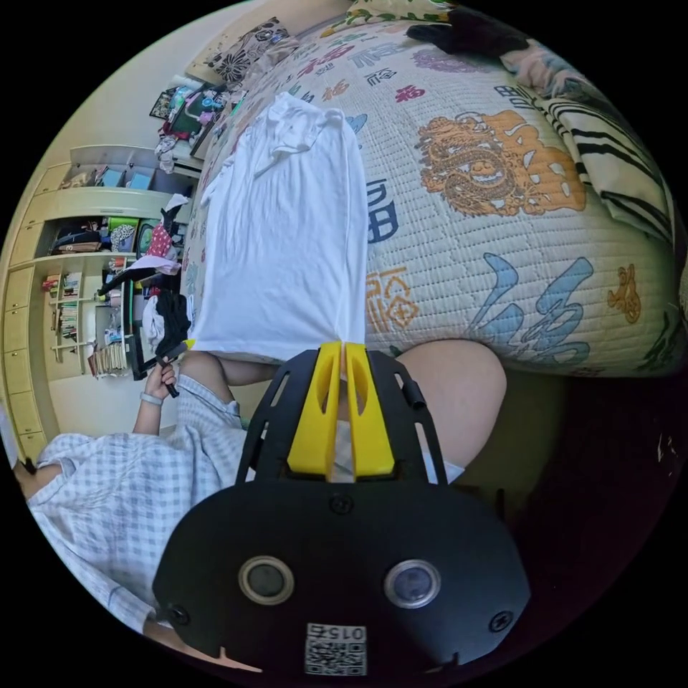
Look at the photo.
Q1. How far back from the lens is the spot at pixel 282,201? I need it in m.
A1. 0.258 meters

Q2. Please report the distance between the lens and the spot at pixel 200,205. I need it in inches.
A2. 21.8 inches

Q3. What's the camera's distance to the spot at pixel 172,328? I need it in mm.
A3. 522 millimeters

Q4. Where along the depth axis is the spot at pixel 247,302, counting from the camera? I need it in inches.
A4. 13.3 inches

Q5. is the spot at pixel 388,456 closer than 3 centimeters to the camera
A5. No

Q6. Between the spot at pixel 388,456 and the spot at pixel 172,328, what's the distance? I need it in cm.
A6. 75.0 centimeters

